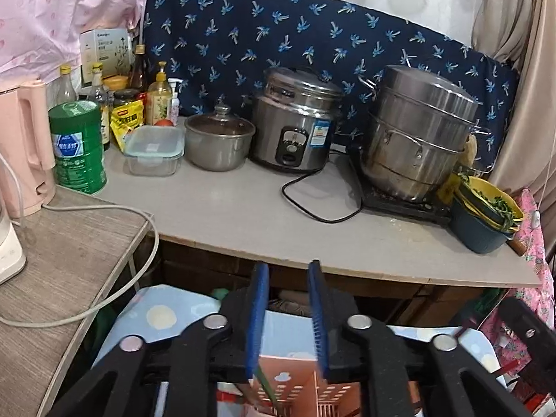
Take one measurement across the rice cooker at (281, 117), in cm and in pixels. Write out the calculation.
Real span ~ 22.1 cm
Edges: (253, 112), (334, 128)
Span in pixels = sqrt((334 - 253)**2 + (128 - 112)**2) = 83 px
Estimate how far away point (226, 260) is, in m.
0.630
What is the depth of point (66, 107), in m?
0.428
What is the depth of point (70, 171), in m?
0.444
